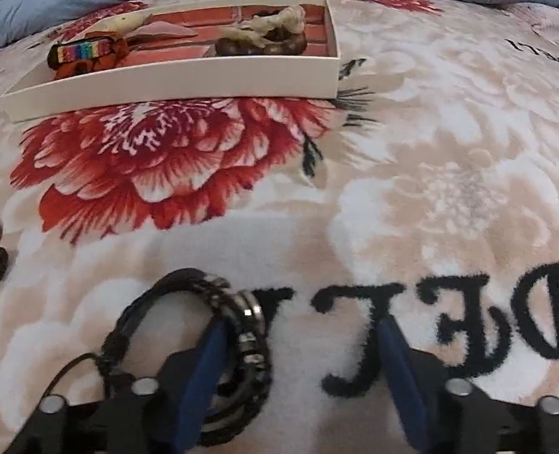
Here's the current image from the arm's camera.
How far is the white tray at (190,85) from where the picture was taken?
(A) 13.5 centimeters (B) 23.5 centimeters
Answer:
(B) 23.5 centimeters
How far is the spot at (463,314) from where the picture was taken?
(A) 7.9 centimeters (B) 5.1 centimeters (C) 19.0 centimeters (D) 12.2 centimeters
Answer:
(D) 12.2 centimeters
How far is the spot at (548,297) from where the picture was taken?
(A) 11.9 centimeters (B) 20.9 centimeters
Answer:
(A) 11.9 centimeters
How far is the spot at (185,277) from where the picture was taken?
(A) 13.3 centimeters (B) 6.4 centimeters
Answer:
(A) 13.3 centimeters
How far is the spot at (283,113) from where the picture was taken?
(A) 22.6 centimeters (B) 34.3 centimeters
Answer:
(A) 22.6 centimeters
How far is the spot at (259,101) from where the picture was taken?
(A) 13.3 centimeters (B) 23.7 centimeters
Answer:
(B) 23.7 centimeters
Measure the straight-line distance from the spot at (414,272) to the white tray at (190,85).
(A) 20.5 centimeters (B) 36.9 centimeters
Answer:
(A) 20.5 centimeters
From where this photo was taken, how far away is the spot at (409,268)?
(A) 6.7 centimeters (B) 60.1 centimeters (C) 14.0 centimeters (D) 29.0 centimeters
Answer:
(C) 14.0 centimeters
